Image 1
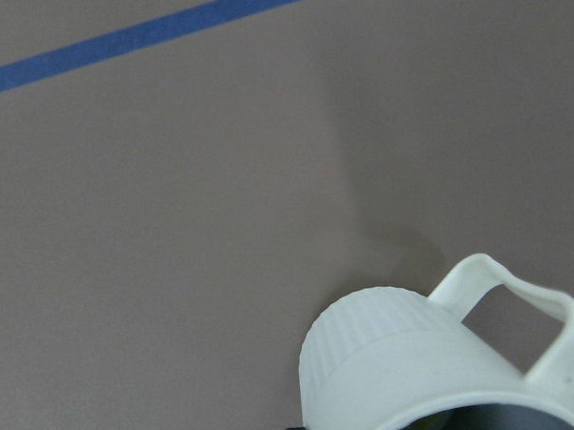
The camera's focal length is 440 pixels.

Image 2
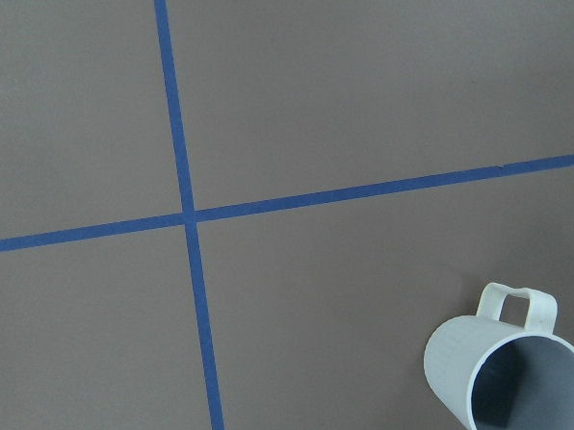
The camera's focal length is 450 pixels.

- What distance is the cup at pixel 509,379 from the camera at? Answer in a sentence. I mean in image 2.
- Looking through the camera, the cup at pixel 509,379 is about 350 millimetres away.
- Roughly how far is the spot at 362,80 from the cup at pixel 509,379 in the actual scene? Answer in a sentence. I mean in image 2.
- The segment joining the spot at 362,80 and the cup at pixel 509,379 has a length of 272 millimetres.
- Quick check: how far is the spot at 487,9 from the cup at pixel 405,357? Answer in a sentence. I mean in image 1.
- Taking depth into account, the spot at 487,9 and the cup at pixel 405,357 are 152 millimetres apart.
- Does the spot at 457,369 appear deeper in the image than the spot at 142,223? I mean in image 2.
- no
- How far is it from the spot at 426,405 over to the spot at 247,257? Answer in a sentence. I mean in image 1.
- The spot at 426,405 and the spot at 247,257 are 105 millimetres apart.
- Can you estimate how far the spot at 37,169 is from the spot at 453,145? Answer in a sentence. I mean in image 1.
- The distance separating the spot at 453,145 and the spot at 37,169 is roughly 184 millimetres.
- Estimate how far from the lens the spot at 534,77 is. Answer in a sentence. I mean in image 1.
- The estimated depth of the spot at 534,77 from the camera is 198 millimetres.
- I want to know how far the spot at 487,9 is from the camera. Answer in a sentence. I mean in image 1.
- From the lens, the spot at 487,9 is about 193 millimetres away.
